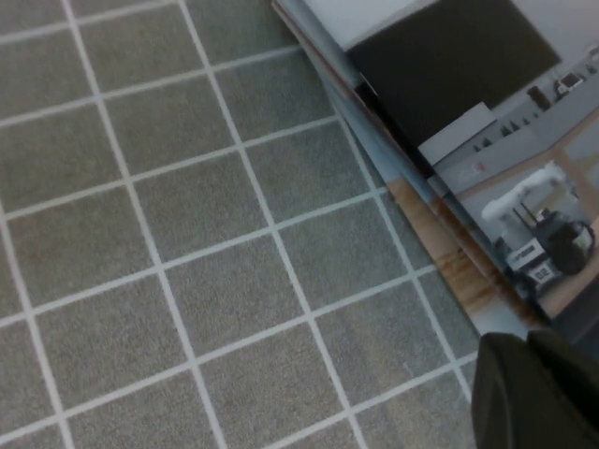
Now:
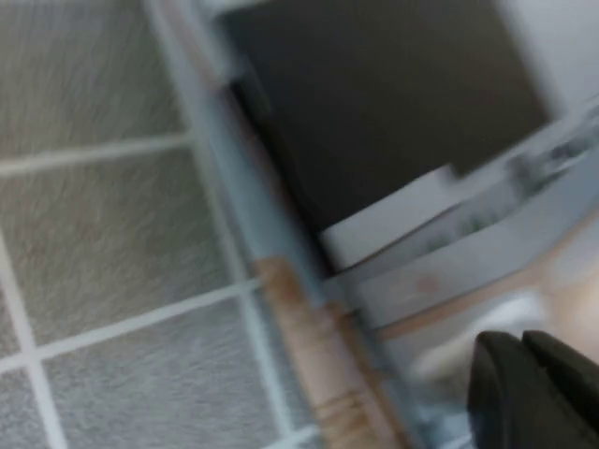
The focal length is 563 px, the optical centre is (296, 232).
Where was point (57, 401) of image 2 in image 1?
[287, 248]
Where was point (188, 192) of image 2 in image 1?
[339, 145]
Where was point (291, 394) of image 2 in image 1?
[411, 250]
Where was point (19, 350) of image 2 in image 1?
[267, 225]
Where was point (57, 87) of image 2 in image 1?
[269, 102]
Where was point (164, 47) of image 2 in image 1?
[318, 73]
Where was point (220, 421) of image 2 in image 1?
[370, 262]
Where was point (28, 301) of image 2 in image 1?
[269, 202]
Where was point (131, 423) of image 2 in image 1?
[323, 260]
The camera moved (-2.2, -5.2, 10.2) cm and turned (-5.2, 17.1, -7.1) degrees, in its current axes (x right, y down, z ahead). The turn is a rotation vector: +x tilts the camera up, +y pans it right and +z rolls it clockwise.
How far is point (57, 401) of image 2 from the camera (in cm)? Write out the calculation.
Match in image 1: (287, 248)
Lens distortion: small
With the camera's turn undone = (287, 248) rotated by (5.2, -17.1, 7.1) degrees = (114, 184)
Parallax in y = 184 - 401 = -217 px
Pixels from centre = 184 - 232 = -48 px
Depth = (focal length · move down - pixels from centre · move ahead) / parallax = (563 · (-5.2) - (-48) · 10.2) / (-217) = (-2927.6 - (-489.6)) / (-217) = -2438 / (-217) = 11.2 cm
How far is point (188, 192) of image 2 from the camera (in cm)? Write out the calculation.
Match in image 1: (339, 145)
Lens distortion: small
With the camera's turn undone = (339, 145) rotated by (5.2, -17.1, 7.1) degrees = (183, 85)
Parallax in y = 85 - 192 = -107 px
Pixels from centre = 85 - 232 = -147 px
Depth = (focal length · move down - pixels from centre · move ahead) / parallax = (563 · (-5.2) - (-147) · 10.2) / (-107) = (-2927.6 - (-1499.4)) / (-107) = -1428.2 / (-107) = 13.3 cm
